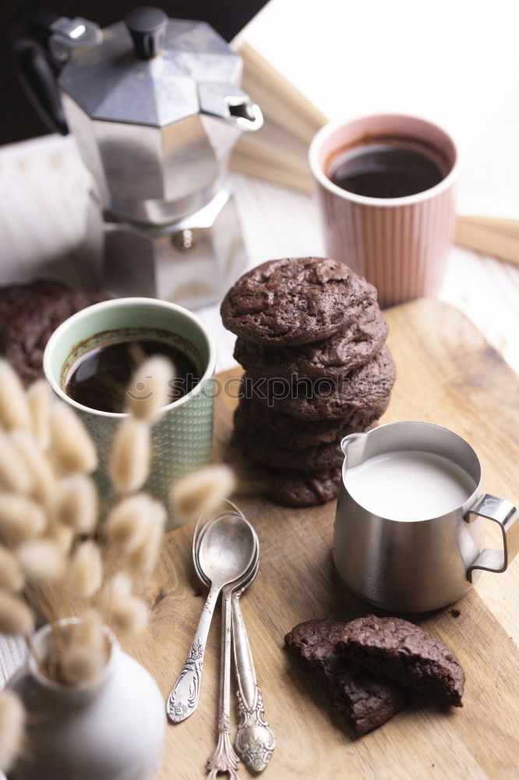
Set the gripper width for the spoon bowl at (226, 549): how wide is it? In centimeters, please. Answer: That'd be about 2.6 cm.
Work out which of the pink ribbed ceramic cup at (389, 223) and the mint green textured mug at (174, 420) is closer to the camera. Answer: The mint green textured mug, it seems.
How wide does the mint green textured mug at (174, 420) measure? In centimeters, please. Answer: Around 6.7 cm across.
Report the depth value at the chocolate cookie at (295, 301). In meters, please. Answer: The depth is 0.574 m.
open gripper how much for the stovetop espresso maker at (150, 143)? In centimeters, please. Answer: Close to 9.4 cm.
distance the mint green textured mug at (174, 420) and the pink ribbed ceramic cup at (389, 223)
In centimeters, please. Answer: They're about 19.1 cm apart.
